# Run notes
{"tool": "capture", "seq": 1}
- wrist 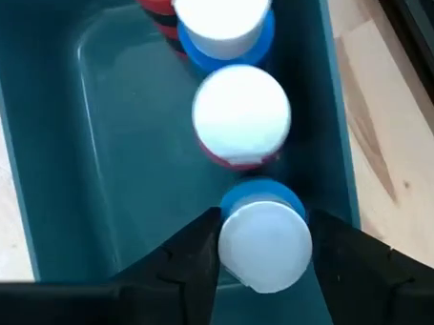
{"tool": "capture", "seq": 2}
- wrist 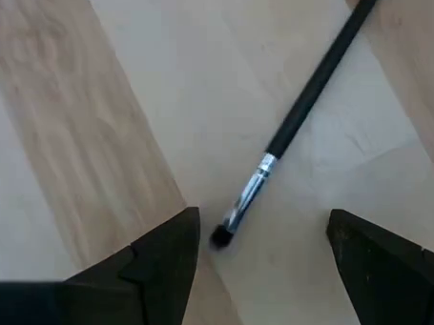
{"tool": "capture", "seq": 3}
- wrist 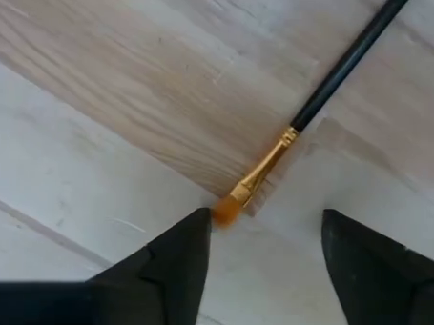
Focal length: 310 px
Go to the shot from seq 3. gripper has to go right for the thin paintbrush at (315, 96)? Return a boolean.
true

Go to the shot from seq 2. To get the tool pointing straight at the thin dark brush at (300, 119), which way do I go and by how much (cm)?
It needs 1.2 centimetres right and 3.3 centimetres up.

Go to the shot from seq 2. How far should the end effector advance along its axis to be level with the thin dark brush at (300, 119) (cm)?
Approximately 1.7 centimetres.

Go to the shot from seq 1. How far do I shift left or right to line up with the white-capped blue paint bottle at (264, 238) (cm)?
Something like 0.3 centimetres left.

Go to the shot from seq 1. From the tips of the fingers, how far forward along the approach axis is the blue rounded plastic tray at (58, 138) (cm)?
Close to 6.6 centimetres.

